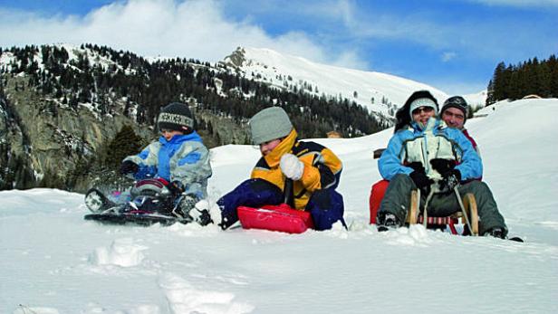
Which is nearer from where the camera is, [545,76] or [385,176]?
[385,176]

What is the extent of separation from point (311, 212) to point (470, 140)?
6.43 feet

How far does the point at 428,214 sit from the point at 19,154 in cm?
8237

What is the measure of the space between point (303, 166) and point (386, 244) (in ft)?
3.30

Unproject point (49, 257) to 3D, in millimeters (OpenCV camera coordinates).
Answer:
(-1154, 505, 2389)

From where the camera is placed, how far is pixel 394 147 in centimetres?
439

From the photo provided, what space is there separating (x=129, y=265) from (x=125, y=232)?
126 cm

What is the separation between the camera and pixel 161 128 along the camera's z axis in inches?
199

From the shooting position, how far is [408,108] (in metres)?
4.61

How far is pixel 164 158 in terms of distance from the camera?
5000 millimetres

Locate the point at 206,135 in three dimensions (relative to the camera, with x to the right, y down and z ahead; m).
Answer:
(-11.34, -3.38, 73.88)

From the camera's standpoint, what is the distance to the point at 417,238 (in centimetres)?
272

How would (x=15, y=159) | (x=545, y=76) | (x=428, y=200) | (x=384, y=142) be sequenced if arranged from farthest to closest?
1. (x=15, y=159)
2. (x=545, y=76)
3. (x=384, y=142)
4. (x=428, y=200)

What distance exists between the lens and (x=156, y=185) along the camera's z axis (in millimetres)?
4211

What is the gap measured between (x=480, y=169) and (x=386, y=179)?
83 centimetres

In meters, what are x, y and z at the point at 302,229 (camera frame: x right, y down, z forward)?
(0.16, 0.50, 3.28)

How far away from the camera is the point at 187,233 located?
323 centimetres

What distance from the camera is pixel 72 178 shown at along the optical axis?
28484mm

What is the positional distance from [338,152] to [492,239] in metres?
24.7

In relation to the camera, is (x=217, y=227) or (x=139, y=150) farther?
(x=139, y=150)

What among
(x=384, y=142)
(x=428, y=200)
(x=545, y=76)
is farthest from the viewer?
(x=545, y=76)

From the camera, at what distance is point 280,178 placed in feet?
12.5

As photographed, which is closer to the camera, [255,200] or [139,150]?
[255,200]
